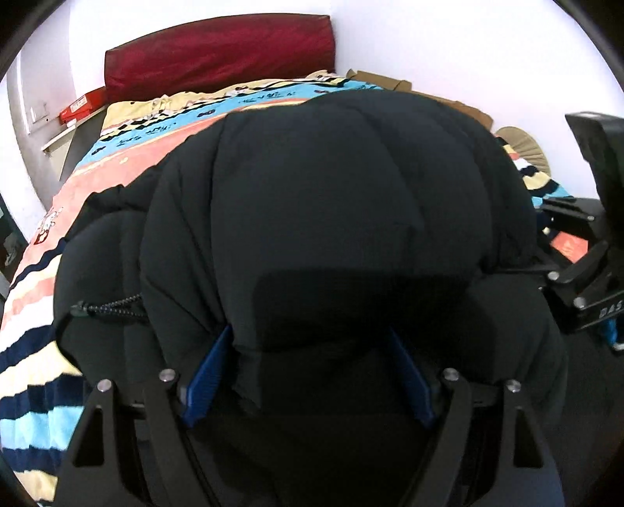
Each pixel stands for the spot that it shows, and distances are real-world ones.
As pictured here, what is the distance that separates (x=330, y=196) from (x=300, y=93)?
111.3 centimetres

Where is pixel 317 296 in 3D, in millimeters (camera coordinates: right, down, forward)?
(3, 12, 85)

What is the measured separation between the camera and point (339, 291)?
0.280ft

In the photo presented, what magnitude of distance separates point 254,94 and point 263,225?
3.726 feet

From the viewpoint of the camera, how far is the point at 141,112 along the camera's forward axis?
2.728ft

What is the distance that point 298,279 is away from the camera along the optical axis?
8.5cm

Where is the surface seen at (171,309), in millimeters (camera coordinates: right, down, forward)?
(-65, 23, 99)

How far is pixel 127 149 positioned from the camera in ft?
1.88

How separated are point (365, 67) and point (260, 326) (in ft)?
5.15

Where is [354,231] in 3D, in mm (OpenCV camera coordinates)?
(16, -11, 83)

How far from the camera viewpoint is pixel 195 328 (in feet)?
0.32

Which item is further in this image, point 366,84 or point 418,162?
point 366,84

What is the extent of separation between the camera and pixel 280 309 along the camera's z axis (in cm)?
8.6

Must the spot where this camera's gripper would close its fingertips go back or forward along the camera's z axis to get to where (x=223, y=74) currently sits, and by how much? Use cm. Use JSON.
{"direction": "forward", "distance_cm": 86.5}

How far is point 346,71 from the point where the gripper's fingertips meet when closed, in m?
1.70

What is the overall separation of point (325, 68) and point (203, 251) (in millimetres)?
1735

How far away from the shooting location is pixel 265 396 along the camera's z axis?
83mm

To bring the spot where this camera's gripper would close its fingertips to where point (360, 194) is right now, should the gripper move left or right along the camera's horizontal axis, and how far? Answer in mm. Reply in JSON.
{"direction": "right", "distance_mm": 19}

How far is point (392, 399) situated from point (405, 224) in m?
0.07

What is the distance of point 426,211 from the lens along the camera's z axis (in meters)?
0.09

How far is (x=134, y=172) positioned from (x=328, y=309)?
1.817ft

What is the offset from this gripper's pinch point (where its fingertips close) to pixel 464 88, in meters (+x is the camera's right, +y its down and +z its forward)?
(0.636, -0.743, 0.490)

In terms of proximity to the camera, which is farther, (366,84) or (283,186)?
(366,84)

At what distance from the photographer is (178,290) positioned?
0.323 ft

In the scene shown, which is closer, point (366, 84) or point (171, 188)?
point (171, 188)
